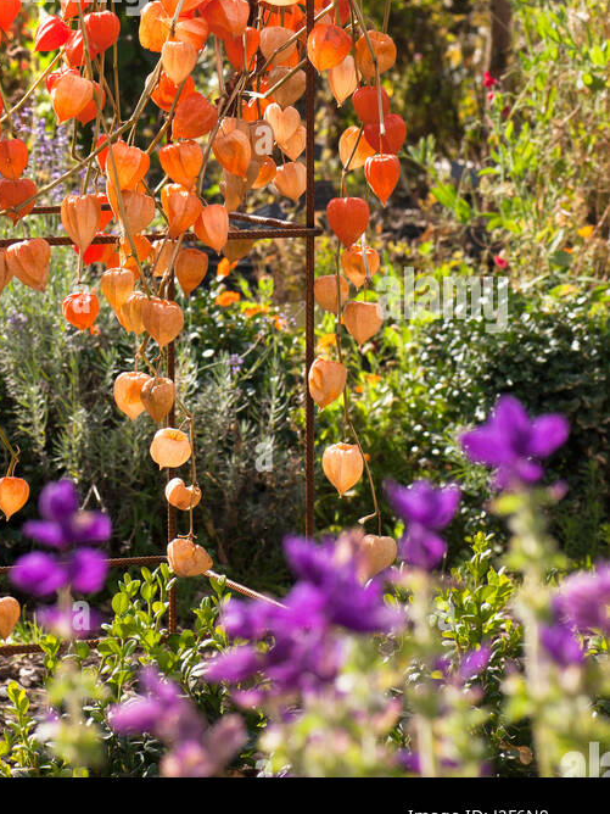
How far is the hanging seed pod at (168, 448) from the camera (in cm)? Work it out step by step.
Endpoints: (169, 426), (169, 469)
Real size ≈ 3.8 cm
Size in the image = 469 - 426 = 43 px
Focal length ≈ 3840 px
Distance = focal length · real size / size in the image = 3840 · 3.8 / 43 = 339.3 cm
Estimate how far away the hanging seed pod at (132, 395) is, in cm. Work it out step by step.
Endpoints: (134, 370), (134, 421)
Real size ≈ 4.6 cm
Size in the image = 421 - 370 = 51 px
Distance = focal length · real size / size in the image = 3840 · 4.6 / 51 = 346.4 cm
